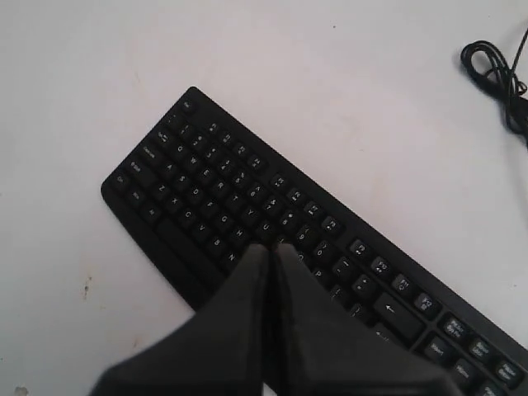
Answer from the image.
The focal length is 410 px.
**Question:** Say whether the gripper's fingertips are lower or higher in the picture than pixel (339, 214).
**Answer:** Lower

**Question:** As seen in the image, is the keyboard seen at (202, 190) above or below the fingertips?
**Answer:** Above

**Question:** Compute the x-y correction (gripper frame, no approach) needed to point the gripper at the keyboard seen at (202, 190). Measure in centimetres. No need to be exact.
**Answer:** 5 left; 6 down

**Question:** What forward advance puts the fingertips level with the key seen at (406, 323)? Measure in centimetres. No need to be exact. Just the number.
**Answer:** 13

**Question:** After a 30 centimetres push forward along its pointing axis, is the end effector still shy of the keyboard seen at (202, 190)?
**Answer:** No

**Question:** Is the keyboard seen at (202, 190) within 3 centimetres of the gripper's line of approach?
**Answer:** No

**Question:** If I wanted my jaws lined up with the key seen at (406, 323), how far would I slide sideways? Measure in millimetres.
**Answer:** 99 right

